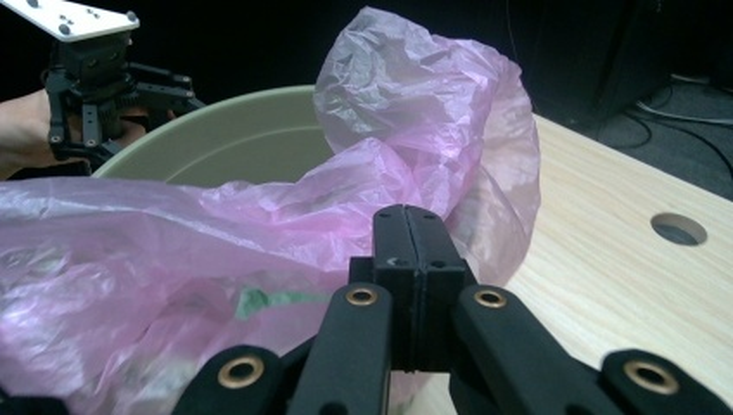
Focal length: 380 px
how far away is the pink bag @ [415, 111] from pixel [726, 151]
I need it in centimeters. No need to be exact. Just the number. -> 208
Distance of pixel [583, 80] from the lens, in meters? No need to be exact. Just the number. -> 1.61
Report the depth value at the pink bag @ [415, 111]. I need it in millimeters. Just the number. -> 163
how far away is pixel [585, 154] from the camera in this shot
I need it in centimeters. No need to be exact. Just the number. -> 51
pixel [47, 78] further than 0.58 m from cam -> no
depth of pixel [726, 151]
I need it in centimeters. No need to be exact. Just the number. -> 158
